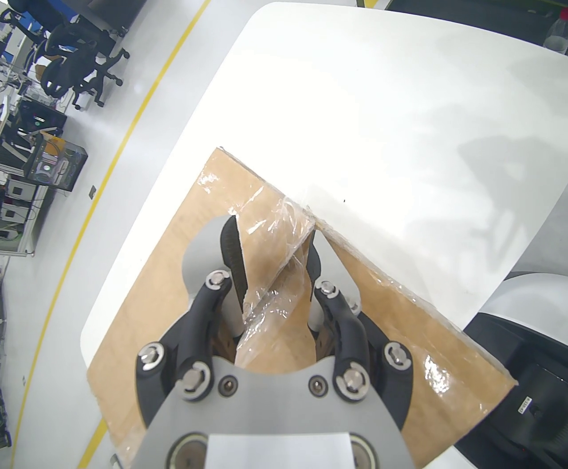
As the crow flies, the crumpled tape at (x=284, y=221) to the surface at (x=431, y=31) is thirty-seven centimetres.
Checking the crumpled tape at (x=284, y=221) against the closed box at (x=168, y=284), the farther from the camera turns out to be the closed box.
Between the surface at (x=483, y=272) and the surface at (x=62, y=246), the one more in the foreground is the surface at (x=483, y=272).
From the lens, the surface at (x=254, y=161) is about thirty-seven centimetres away.
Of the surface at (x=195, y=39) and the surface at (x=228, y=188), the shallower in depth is the surface at (x=228, y=188).
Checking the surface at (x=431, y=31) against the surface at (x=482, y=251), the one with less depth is the surface at (x=482, y=251).
